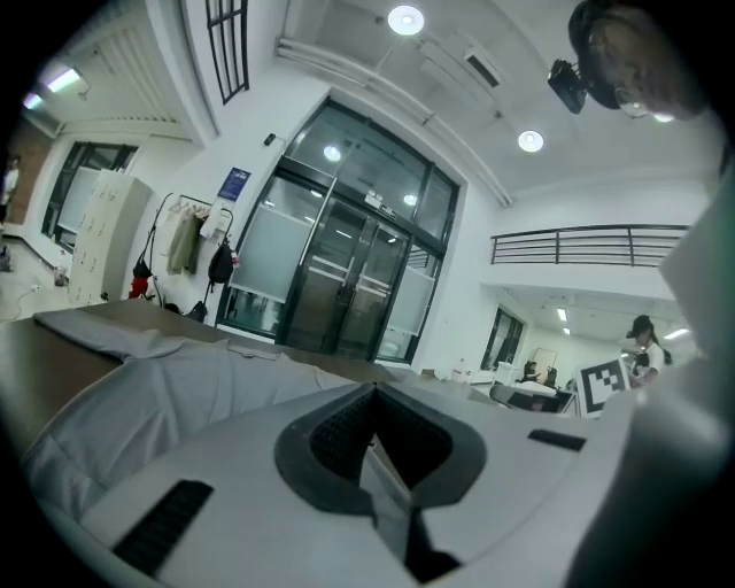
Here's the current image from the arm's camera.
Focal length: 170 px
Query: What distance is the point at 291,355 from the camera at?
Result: It's 611 mm away.
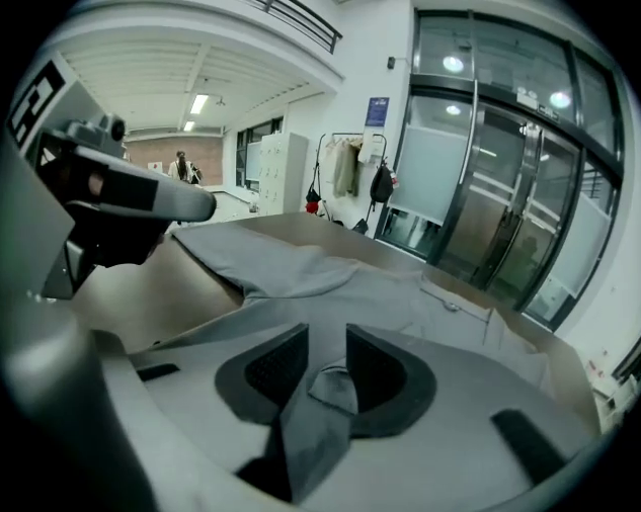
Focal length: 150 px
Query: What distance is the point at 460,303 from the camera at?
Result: It's 237 mm away.
